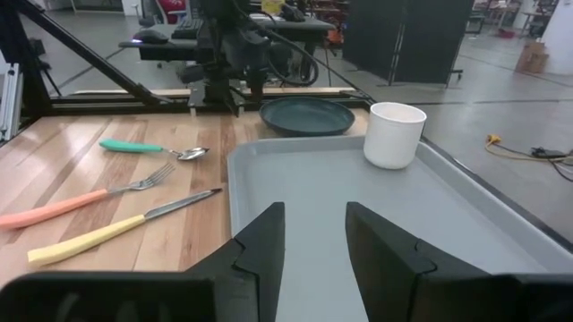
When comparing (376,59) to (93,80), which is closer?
(93,80)

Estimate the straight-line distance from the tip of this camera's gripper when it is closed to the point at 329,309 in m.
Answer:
0.198

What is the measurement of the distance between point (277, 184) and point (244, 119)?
0.850 feet

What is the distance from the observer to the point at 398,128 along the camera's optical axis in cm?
43.5

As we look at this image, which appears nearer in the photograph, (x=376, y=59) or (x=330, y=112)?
(x=330, y=112)

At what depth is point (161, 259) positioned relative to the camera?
307mm

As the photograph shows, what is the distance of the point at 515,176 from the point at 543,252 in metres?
2.347

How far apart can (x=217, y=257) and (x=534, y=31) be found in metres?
6.870

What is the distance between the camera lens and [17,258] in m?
0.298

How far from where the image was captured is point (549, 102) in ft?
12.461

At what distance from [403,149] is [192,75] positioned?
1.124 feet

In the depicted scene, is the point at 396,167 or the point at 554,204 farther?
the point at 554,204

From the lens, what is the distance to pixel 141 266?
299mm

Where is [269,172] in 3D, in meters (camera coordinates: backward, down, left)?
(-0.460, 0.015, 0.030)

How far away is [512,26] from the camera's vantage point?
516.3cm

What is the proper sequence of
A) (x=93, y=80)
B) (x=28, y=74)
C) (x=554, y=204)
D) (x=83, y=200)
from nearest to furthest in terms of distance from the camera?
(x=83, y=200) < (x=28, y=74) < (x=554, y=204) < (x=93, y=80)

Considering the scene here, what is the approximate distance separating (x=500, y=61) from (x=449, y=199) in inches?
248.13

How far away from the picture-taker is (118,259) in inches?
11.95

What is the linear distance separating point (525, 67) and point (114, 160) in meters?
6.460

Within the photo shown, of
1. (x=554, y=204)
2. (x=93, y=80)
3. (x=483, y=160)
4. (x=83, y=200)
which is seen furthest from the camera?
(x=93, y=80)

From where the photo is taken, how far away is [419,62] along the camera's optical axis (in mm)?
3877

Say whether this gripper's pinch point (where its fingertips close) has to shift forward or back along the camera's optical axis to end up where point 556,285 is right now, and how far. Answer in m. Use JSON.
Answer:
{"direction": "back", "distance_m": 0.074}

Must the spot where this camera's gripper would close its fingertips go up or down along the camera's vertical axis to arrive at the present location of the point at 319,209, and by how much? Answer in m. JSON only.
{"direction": "down", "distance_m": 0.045}

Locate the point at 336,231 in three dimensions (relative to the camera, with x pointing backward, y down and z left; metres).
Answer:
(-0.356, 0.084, -0.059)

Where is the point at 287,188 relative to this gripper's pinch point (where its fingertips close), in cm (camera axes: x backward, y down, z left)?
(-31.8, 1.9, 1.1)

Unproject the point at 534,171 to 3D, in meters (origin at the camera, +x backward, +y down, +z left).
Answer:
(-2.261, 0.070, -1.930)

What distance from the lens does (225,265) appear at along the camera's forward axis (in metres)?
0.061
